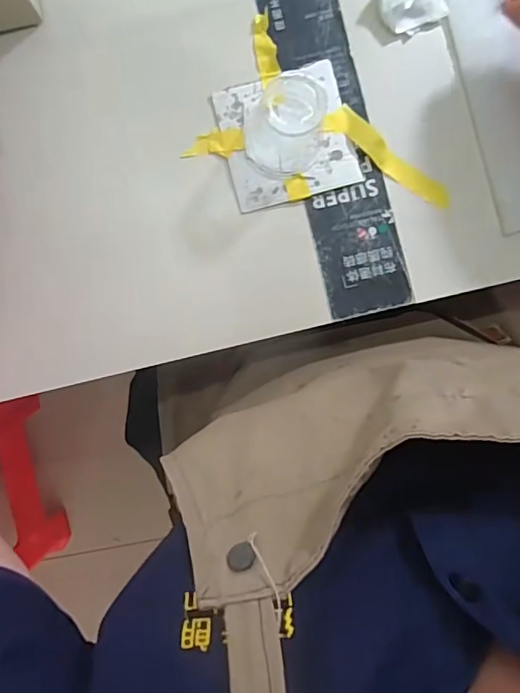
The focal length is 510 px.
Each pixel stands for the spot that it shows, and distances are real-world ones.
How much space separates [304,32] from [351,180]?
115mm

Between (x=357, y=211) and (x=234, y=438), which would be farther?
(x=357, y=211)

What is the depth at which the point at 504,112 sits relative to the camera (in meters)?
0.37

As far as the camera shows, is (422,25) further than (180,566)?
Yes

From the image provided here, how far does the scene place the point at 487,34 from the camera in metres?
0.36

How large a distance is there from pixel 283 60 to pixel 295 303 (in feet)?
0.59

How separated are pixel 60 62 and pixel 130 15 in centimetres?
6.7

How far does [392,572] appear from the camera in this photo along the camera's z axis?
233 millimetres

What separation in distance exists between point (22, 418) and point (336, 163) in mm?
927

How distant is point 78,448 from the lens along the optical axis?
3.902 feet

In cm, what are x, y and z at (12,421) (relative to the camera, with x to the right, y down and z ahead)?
(-50.4, 15.1, 102.3)

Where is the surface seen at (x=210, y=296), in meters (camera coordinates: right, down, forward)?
(-0.037, -0.037, 0.372)

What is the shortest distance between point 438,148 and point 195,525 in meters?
0.30

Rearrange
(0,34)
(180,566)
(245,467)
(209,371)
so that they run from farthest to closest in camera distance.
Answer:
(209,371), (0,34), (245,467), (180,566)

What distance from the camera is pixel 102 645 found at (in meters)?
0.23

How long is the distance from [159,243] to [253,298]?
0.261 ft

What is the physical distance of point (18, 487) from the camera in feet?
3.32

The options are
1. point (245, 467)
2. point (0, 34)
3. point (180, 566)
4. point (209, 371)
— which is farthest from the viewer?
point (209, 371)

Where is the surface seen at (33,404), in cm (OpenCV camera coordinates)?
(-49.7, 12.6, 110.1)

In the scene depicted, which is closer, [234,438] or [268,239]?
[234,438]

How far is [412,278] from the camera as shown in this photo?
1.234 ft

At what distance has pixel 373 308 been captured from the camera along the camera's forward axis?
1.242ft

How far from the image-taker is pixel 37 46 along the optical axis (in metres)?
0.35
